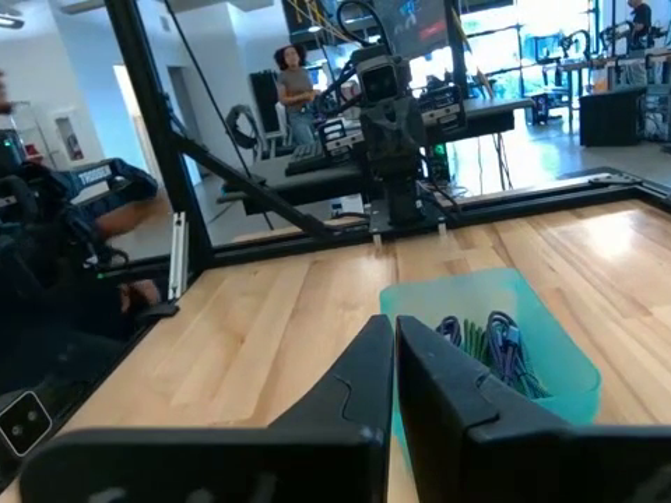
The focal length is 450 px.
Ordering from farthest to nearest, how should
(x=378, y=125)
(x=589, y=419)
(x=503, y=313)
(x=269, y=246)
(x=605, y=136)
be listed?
(x=605, y=136), (x=269, y=246), (x=378, y=125), (x=503, y=313), (x=589, y=419)

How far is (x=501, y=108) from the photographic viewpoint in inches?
42.50

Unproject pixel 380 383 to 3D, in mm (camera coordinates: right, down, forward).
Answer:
(7, 20, 70)

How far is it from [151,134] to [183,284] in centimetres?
24.0

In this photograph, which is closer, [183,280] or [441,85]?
[441,85]

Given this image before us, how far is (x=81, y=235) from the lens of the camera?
0.79 m

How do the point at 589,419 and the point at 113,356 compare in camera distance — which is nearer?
the point at 589,419

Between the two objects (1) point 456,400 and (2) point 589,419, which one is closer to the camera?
(1) point 456,400

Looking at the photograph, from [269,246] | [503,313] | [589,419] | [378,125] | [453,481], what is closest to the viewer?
[453,481]

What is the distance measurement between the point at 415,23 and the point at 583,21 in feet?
13.00

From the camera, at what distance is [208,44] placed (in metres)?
4.64

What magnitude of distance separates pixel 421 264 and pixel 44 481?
627mm

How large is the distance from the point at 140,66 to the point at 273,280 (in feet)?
1.22

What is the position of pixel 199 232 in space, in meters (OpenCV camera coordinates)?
(-0.236, -0.033, 0.799)

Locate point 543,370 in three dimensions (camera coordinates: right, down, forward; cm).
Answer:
(16.5, 9.5, 35.0)

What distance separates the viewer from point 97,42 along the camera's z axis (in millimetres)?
3850

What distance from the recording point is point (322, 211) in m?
1.13

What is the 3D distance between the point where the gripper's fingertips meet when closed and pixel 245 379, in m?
0.39

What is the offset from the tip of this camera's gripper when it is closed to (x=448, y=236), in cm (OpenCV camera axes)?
(16.8, -4.3, 62.0)

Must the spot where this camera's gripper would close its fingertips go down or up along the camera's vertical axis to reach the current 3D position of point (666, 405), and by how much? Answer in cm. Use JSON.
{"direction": "down", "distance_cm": 9.3}

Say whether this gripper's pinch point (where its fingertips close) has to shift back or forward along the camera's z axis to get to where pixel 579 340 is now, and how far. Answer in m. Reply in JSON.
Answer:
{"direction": "forward", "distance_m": 0.298}

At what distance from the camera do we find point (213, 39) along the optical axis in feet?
15.21

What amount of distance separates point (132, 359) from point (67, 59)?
392.0cm

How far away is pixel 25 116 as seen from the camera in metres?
3.70

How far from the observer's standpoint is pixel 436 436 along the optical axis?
0.240 feet

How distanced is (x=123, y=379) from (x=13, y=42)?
163.04 inches

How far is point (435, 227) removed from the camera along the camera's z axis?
2.486ft
